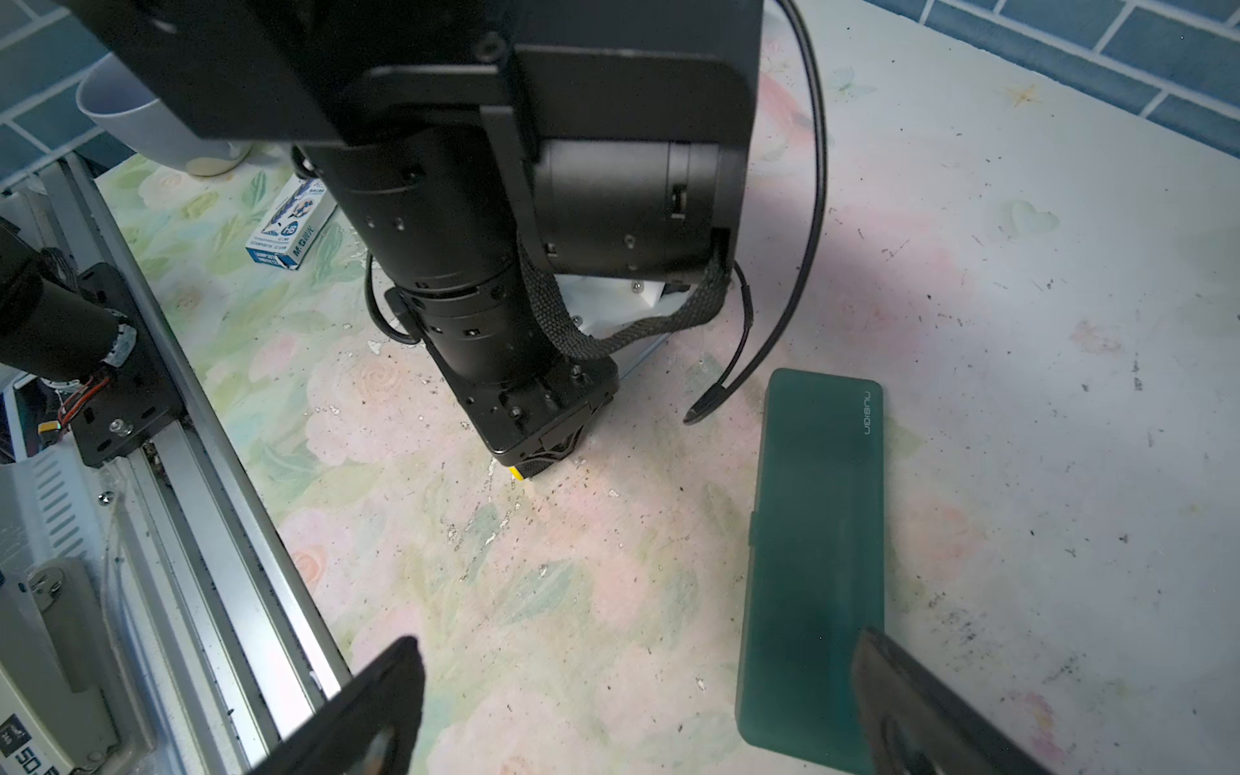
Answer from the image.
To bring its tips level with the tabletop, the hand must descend 178 mm.
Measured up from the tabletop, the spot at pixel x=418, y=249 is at 185 mm.
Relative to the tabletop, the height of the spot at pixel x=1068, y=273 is 0 mm.
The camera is 285 mm above the tabletop.
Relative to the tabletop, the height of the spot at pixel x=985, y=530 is 0 mm.
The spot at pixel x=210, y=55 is 242 mm above the tabletop.
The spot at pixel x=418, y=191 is 202 mm above the tabletop.
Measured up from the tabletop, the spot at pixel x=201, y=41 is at 245 mm.
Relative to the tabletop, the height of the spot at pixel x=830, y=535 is 26 mm.
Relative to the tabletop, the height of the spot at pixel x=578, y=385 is 108 mm.
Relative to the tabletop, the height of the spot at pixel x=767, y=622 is 25 mm.
